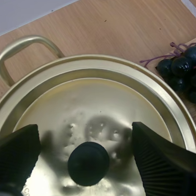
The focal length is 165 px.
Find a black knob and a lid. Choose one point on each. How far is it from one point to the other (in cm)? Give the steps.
Black knob: pixel (88, 163), depth ≈ 9.6 cm
Lid: pixel (94, 101), depth ≈ 13.7 cm
Offset across the image ≈ 3.6 cm
Depth offset = 13.7 - 9.6 = 4.1 cm
Straight-line distance = √(offset across the image² + depth offset²) = √(3.6² + 4.1²) = 5.5 cm
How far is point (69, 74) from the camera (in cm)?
14.2
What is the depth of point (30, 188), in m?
0.12
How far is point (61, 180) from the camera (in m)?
0.12
